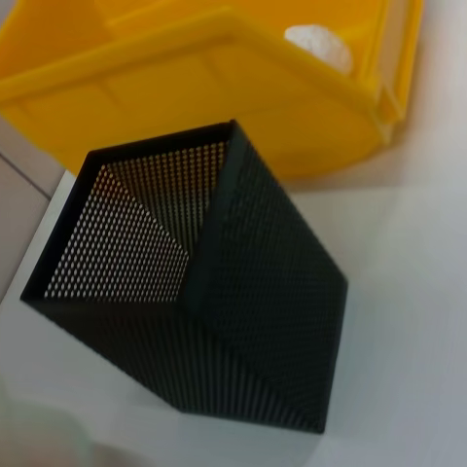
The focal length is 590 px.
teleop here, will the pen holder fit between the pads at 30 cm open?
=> yes
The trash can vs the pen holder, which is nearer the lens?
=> the pen holder
